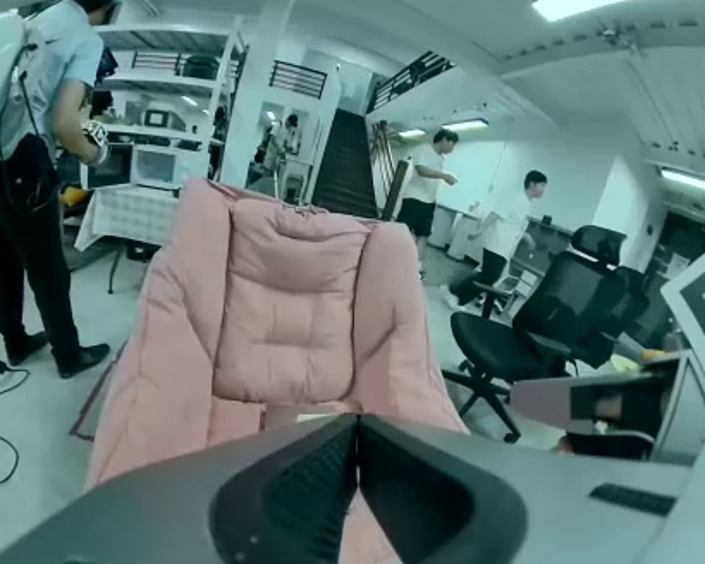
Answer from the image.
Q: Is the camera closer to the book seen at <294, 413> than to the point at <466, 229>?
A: Yes
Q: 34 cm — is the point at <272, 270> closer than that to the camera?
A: No
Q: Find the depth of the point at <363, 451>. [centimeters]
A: 9.7 cm
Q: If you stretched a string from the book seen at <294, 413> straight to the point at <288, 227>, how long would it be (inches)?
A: 17.3 in
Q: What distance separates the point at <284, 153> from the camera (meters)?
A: 4.082 m
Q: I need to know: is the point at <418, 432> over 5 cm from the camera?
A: Yes
